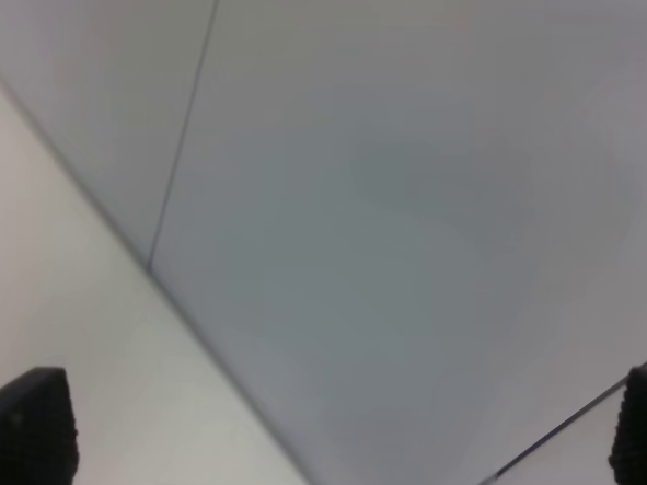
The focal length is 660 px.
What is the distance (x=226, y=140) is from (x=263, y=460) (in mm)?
334

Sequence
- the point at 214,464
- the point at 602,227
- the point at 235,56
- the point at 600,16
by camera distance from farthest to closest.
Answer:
the point at 214,464 > the point at 235,56 > the point at 602,227 > the point at 600,16

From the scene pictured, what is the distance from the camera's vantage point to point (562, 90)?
0.36 metres

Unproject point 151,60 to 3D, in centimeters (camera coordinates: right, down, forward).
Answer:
(-15.2, -16.1, 60.1)

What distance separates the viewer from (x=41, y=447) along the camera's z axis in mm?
106

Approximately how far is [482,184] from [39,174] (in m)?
0.57

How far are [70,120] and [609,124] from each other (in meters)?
0.58

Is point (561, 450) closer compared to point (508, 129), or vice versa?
point (508, 129)

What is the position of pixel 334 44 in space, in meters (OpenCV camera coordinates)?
(0.007, -0.133, 0.452)

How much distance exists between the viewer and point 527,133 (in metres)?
0.38

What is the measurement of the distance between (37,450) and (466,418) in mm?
442

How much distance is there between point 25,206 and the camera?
2.466 ft

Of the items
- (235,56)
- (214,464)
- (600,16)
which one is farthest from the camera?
(214,464)

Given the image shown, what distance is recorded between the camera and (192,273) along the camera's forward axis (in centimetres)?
69.8

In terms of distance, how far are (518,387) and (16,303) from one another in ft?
1.62

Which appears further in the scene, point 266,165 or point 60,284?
point 60,284

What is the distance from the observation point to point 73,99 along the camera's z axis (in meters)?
0.72

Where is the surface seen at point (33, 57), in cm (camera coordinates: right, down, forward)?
(-31.6, -20.1, 74.3)

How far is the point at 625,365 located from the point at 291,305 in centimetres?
29.2

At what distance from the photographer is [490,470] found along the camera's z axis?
1.673 ft

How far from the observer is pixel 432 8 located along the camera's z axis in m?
0.39

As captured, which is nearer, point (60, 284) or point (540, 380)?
point (540, 380)

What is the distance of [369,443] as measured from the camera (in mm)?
600
